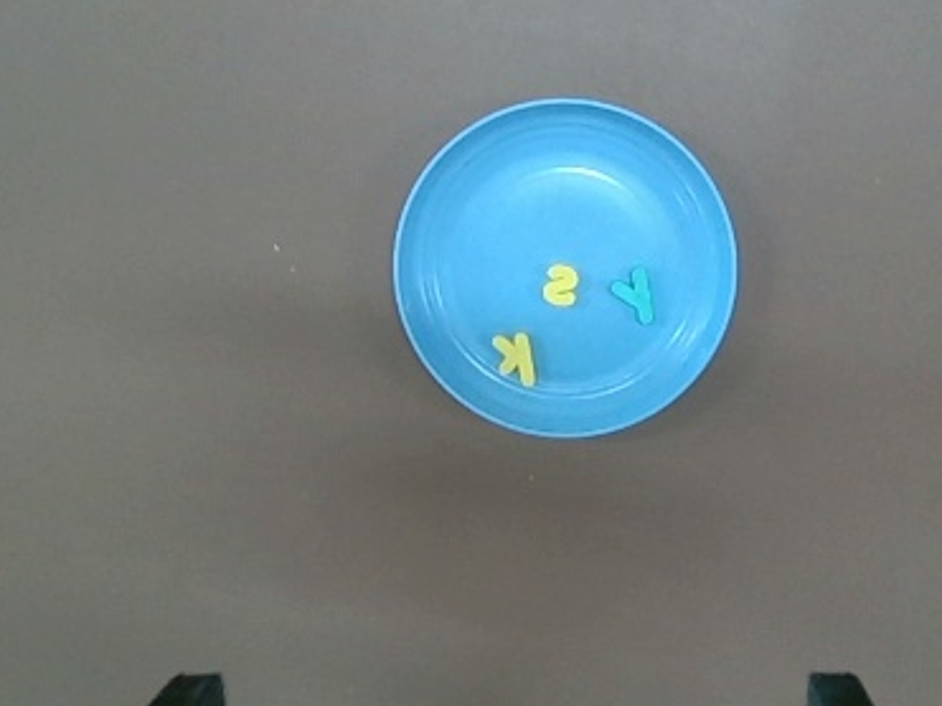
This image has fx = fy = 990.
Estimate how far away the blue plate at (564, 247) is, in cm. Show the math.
Physical size ~ 19.6 cm
Edge pixels: (394, 267), (735, 267)
Size in the image = 735 - 394 = 341 px
Depth = focal length * physical size / size in the image = 990 * 19.6 / 341 = 56.9 cm
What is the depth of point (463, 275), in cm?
58.5
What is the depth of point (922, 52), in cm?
56.9
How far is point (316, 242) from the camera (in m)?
0.59
